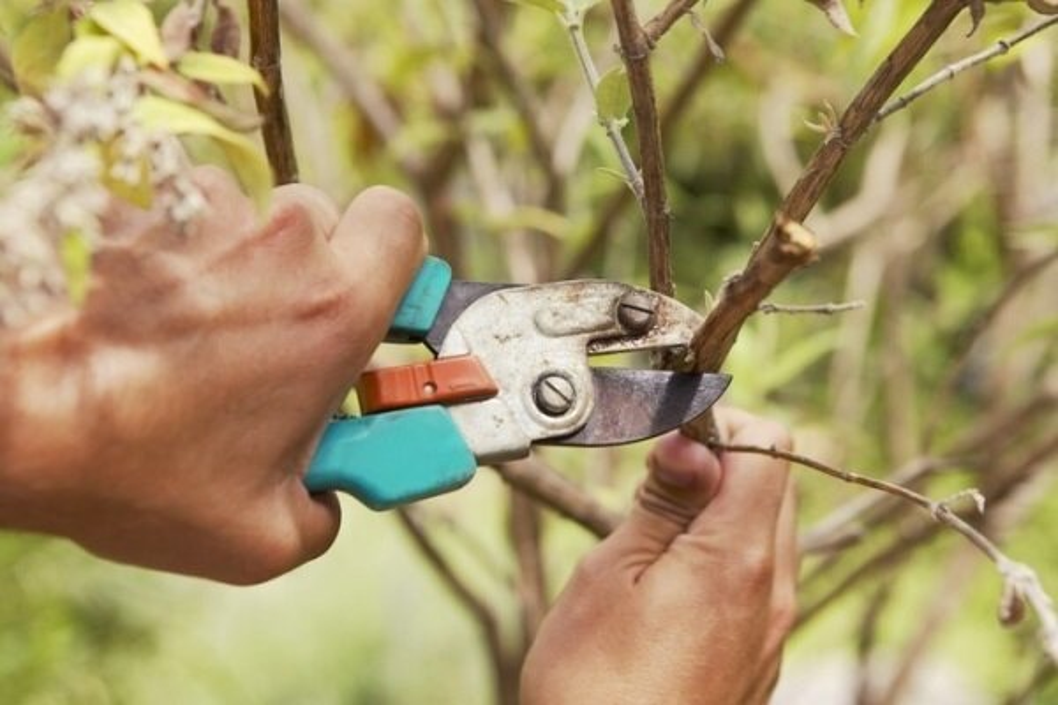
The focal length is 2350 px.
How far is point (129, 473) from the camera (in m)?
0.538
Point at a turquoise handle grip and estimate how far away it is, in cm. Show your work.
Location: (392, 457)
Edges: (309, 466), (469, 450)
Size in the image = sqrt((469 - 309)^2 + (466 - 450)^2) = 161 px
Actual size ≈ 4.2 cm
Depth = focal length * actual size / size in the image = 2350 * 4.2 / 161 = 61.3 cm
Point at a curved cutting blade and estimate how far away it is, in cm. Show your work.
Location: (642, 404)
Edges: (540, 441), (730, 379)
Size in the image = sqrt((730 - 540)^2 + (441 - 379)^2) = 200 px
Actual size ≈ 5.4 cm
Depth = focal length * actual size / size in the image = 2350 * 5.4 / 200 = 63.5 cm
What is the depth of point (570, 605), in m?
0.685
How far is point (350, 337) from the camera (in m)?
0.581
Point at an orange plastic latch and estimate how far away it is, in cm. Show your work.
Location: (424, 385)
Edges: (357, 393), (491, 378)
Size in the image = sqrt((491 - 357)^2 + (393 - 378)^2) = 135 px
Actual size ≈ 3.6 cm
Depth = focal length * actual size / size in the image = 2350 * 3.6 / 135 = 62.7 cm
